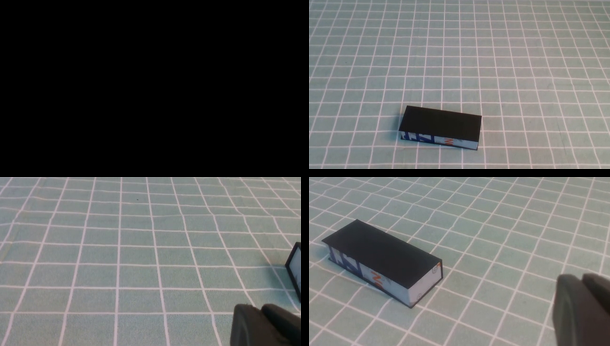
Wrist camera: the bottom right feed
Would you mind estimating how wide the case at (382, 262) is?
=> To fit around the case at (382, 262), the fingers should spread 3.0 inches.
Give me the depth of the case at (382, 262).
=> The image puts the case at (382, 262) at a depth of 17.3 inches.
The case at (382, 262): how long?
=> At full length, the case at (382, 262) measures close to 6.8 inches.
